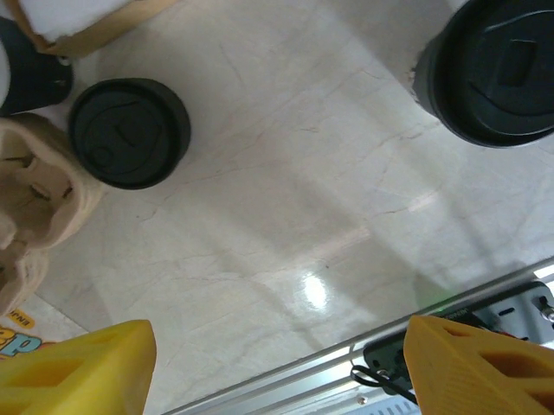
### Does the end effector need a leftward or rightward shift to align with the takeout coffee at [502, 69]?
right

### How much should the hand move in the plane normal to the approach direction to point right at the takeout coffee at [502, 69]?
11.7 cm right, 6.0 cm up

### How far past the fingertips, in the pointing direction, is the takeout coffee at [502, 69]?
12.1 cm

